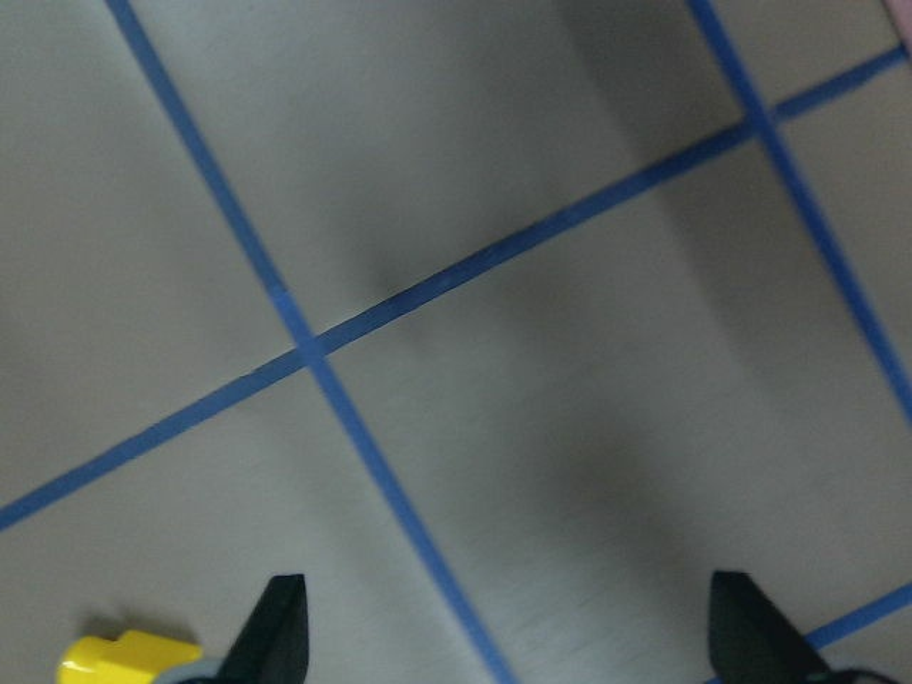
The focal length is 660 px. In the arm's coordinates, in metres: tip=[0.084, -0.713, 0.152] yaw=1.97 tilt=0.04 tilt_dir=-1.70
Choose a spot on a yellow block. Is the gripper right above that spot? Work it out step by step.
Yellow block: pixel (128, 659)
Spot straight below the gripper: (497, 438)
Offset right in the picture: about -0.174 m
Offset up in the picture: about -0.100 m
Picture right, in the arm's axes = (cos(yaw), sin(yaw)) = (cos(1.97), sin(1.97)) = (-0.389, 0.921)
Picture up, in the arm's axes = (-sin(yaw), cos(yaw)) = (-0.921, -0.389)
Move = offset right * picture right + offset up * picture up = -0.174 * (-0.389, 0.921) + (-0.100) * (-0.921, -0.389) = (0.160, -0.121) m
Goal = tip + move = (0.084, -0.713) + (0.160, -0.121) = (0.244, -0.834) m
Length of the move = sqrt(0.160^2 + (-0.121)^2) = 0.201 m
Lined up (within 0.02 m)? 0.201 >= 0.02, so no
